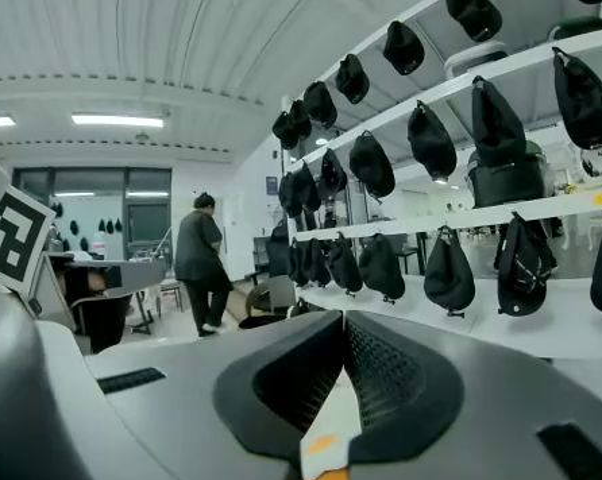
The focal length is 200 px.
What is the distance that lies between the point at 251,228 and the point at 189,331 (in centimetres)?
222.9

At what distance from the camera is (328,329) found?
9.8cm

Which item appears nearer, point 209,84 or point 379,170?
point 379,170

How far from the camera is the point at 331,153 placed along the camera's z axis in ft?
2.814

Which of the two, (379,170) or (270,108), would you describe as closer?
(379,170)

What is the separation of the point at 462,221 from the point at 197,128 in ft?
12.193

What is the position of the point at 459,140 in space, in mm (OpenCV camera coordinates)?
(835, -522, 786)

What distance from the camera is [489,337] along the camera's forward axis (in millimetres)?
413

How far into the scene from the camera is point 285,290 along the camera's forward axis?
1711 mm

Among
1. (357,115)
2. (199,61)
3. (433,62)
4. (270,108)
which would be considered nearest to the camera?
(433,62)

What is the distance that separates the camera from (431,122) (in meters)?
0.441

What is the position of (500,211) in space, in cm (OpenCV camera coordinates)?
(50.3, -5.8, 36.0)

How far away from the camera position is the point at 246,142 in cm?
353.8

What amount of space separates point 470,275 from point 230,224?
3.830 metres

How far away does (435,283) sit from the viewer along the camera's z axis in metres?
0.492

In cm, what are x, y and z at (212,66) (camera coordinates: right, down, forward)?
(-105.2, -178.0, 169.6)

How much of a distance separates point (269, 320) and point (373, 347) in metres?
1.559

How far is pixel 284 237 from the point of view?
225.6 centimetres

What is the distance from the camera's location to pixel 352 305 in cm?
90.5

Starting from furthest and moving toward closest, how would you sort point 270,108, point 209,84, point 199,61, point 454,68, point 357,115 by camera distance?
point 270,108
point 209,84
point 199,61
point 357,115
point 454,68

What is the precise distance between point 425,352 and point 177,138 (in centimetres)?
418.4

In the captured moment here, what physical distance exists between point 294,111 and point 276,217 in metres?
3.532

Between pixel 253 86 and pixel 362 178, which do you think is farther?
pixel 253 86
